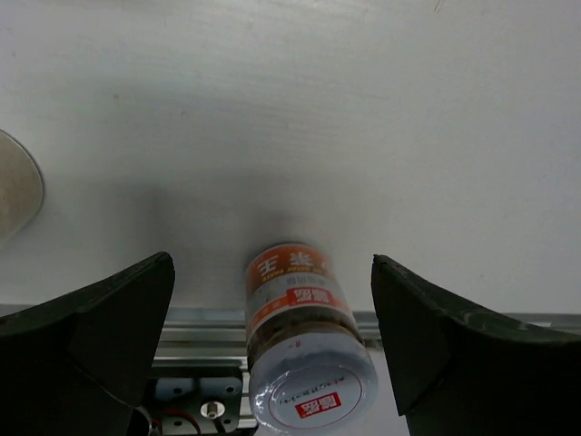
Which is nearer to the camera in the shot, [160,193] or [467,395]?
[467,395]

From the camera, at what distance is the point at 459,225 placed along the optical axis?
247mm

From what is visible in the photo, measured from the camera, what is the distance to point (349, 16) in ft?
0.585

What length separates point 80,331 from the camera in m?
0.082

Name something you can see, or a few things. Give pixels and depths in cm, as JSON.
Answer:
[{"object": "cream bottle", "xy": [13, 195], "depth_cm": 17.2}, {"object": "shaker", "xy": [304, 350], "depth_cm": 15.5}]

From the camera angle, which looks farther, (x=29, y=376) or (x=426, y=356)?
(x=426, y=356)

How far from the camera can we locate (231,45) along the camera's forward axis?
0.582 feet

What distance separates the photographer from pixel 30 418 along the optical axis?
0.070 meters

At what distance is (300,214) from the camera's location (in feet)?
0.743

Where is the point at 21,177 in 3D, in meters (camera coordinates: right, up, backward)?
(-0.133, 0.022, -0.179)

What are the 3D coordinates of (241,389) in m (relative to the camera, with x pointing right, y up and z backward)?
(-0.033, -0.134, -0.284)

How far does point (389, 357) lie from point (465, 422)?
4.8 centimetres

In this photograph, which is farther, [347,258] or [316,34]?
[347,258]

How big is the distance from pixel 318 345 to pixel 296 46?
14.6 cm

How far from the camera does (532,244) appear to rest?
0.263 metres

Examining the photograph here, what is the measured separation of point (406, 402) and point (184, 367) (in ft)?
0.694

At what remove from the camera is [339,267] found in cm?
24.9

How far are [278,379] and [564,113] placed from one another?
0.757ft
